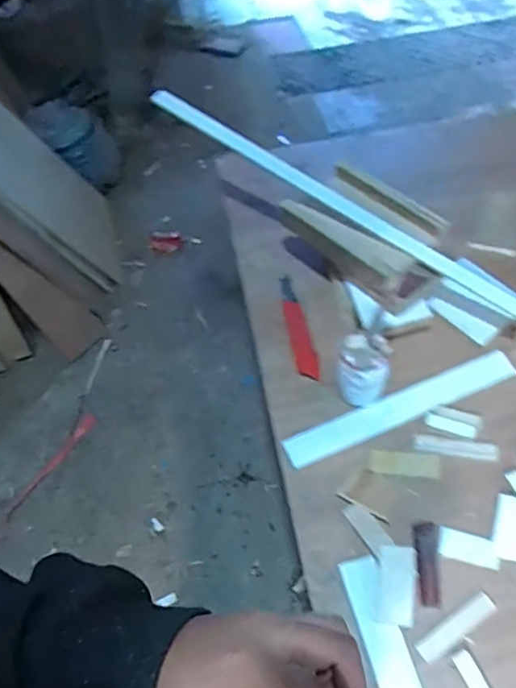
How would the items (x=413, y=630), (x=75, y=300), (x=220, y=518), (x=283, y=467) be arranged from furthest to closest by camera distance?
(x=75, y=300)
(x=220, y=518)
(x=283, y=467)
(x=413, y=630)

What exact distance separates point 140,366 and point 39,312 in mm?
340

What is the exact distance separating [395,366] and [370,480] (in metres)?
0.179

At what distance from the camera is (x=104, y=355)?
1839mm

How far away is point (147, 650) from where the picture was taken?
293 mm

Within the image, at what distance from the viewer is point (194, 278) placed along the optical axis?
2.007 meters

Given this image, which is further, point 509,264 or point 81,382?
point 81,382

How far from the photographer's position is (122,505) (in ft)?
5.051

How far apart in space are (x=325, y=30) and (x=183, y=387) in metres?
1.781

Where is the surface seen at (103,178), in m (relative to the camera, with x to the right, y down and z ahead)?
(-0.546, -0.579, 2.285)

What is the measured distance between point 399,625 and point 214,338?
1300 mm

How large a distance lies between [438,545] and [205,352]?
1.233 m

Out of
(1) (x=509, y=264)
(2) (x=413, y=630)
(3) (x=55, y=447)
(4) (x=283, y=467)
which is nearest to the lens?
(2) (x=413, y=630)

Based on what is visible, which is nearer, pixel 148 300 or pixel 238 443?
pixel 238 443

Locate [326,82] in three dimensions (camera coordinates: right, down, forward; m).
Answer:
(0.288, -1.042, 2.551)

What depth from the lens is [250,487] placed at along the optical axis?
1.514 m

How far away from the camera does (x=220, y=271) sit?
2027mm

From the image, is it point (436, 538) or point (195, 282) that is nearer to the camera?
point (436, 538)

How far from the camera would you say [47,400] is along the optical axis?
1762mm

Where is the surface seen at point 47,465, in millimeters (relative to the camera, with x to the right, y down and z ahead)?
(-563, 330, 1600)

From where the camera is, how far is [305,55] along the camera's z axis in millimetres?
2646

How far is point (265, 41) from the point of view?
8.784ft

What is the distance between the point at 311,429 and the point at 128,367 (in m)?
1.118
